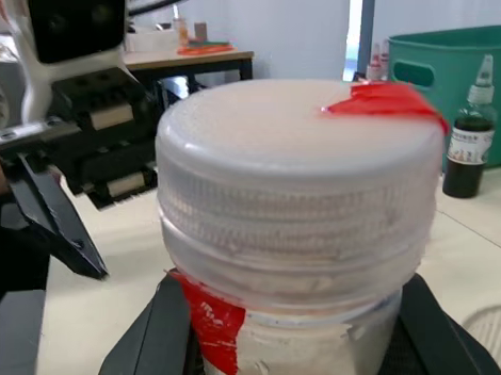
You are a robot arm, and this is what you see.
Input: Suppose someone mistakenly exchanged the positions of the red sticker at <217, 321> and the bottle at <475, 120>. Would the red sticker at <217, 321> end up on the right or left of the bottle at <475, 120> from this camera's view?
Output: Right.
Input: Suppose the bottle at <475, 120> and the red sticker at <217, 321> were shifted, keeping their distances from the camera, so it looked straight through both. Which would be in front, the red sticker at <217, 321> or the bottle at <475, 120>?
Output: The red sticker.
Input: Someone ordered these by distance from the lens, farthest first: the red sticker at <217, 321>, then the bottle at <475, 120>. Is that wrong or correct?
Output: Wrong.
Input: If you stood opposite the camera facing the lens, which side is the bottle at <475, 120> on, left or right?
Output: Left.
